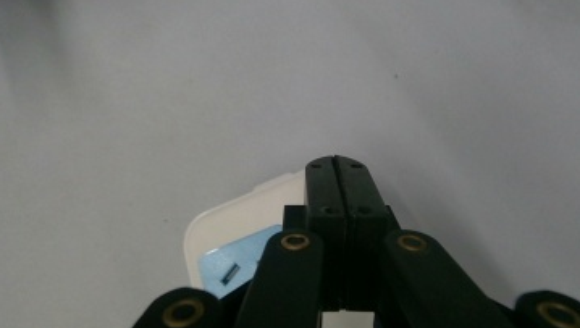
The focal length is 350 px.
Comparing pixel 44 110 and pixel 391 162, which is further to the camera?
pixel 44 110

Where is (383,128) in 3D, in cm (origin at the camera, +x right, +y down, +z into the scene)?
(4.0, -1.5, 15.0)

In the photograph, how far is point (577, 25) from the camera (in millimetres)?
140

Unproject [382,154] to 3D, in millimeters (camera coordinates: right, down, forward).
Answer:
(39, -4, 147)

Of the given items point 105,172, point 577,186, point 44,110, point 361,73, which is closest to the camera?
point 577,186

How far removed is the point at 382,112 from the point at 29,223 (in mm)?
186

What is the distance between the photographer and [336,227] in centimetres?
7.3

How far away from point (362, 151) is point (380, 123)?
0.57 inches

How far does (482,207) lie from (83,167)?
19.0cm

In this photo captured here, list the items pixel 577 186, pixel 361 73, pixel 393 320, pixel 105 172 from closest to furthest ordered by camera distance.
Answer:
pixel 393 320 → pixel 577 186 → pixel 361 73 → pixel 105 172

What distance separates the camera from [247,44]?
7.15 inches

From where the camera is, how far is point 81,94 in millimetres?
202

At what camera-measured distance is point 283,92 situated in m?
0.168

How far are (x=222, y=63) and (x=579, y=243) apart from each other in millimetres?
169

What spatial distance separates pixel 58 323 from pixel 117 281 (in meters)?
0.033

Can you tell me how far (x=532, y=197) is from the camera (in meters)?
0.127

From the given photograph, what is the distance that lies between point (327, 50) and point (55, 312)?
17.7cm

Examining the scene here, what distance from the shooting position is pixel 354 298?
0.247 feet

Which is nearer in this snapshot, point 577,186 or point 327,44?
point 577,186

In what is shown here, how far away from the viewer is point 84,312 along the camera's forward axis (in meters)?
0.162

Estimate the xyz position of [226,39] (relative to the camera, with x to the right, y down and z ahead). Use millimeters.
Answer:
(-33, -66, 186)

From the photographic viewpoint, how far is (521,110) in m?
0.137
